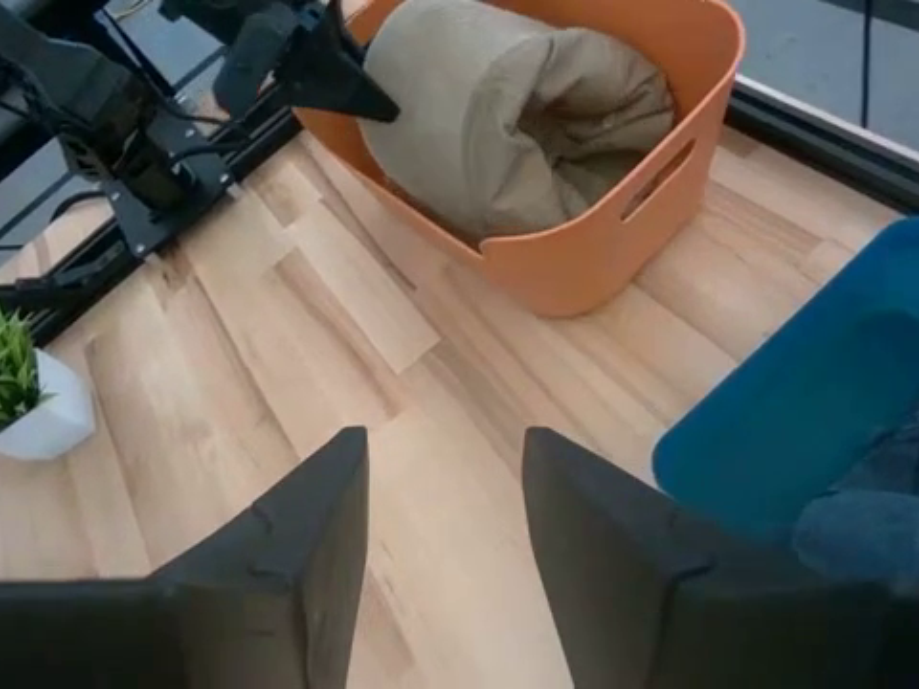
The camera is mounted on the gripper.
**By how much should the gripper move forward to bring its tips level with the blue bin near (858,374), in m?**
0.208

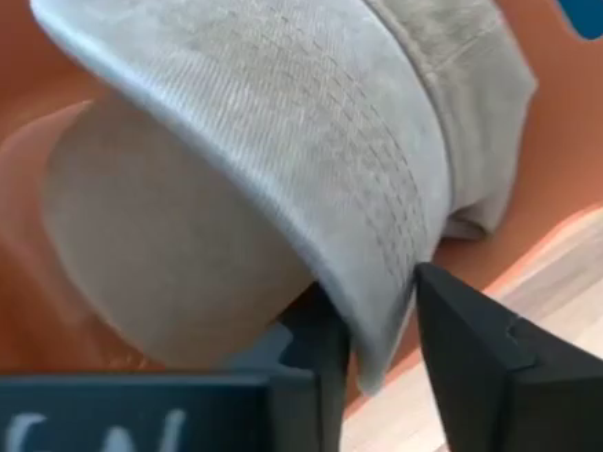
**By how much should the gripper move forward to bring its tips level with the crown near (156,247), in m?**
0.019

